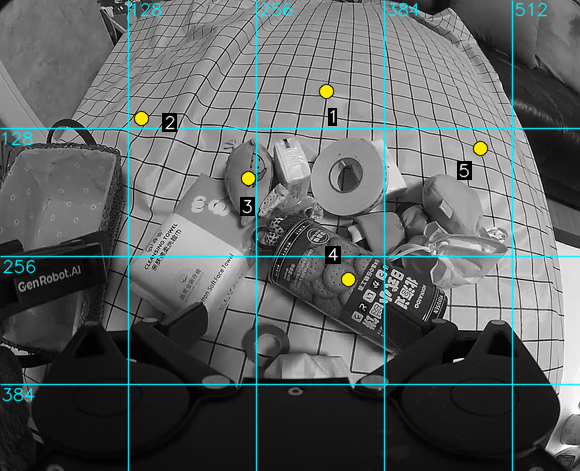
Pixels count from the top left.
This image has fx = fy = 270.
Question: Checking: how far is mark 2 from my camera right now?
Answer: about 0.333 metres

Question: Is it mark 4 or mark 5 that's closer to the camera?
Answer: mark 4

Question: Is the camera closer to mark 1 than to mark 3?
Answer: nope

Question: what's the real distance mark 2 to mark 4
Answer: about 0.372 metres

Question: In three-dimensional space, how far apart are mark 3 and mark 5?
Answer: about 0.347 metres

